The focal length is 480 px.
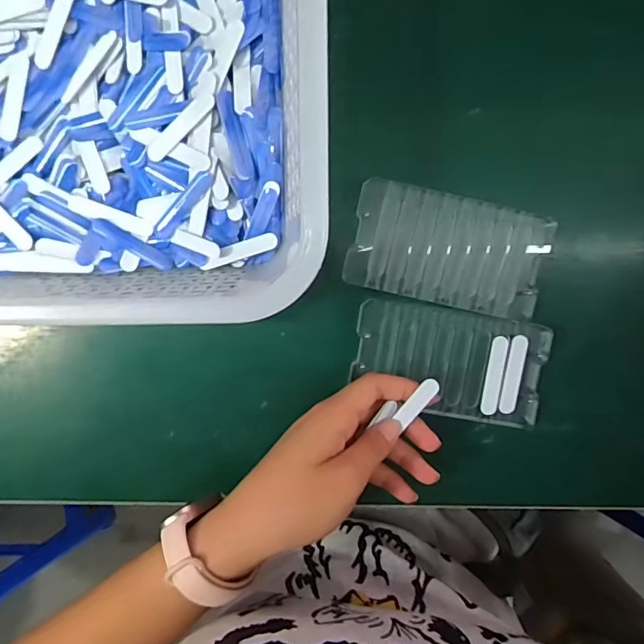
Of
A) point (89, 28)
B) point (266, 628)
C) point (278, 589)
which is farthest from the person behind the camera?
point (278, 589)

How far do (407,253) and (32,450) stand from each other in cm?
29.3

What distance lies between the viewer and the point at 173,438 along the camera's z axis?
1.091 ft

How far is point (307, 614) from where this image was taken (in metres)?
0.249

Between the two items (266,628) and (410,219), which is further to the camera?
(410,219)

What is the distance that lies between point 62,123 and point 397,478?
0.983 ft

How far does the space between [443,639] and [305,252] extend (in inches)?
8.57

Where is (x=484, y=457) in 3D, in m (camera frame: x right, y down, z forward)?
(0.111, 0.093, 0.326)

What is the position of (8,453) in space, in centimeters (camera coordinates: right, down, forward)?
(-22.1, 9.3, 34.0)

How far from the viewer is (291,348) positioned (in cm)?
32.3

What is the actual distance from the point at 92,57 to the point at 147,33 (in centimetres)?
3.7

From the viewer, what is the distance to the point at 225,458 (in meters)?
0.330

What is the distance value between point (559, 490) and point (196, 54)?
358mm

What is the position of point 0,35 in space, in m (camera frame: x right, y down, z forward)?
(-0.193, -0.172, 0.294)

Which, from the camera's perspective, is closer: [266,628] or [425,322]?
[266,628]

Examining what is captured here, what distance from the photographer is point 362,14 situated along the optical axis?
0.987ft

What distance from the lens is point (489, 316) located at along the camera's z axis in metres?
0.307

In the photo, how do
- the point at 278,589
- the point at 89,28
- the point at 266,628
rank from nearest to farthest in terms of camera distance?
the point at 266,628
the point at 89,28
the point at 278,589

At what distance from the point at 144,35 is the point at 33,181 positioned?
4.27 inches

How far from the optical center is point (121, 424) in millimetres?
337

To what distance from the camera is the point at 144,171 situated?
0.297 meters

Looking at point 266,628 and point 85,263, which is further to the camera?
point 85,263

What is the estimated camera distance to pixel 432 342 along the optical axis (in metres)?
0.310
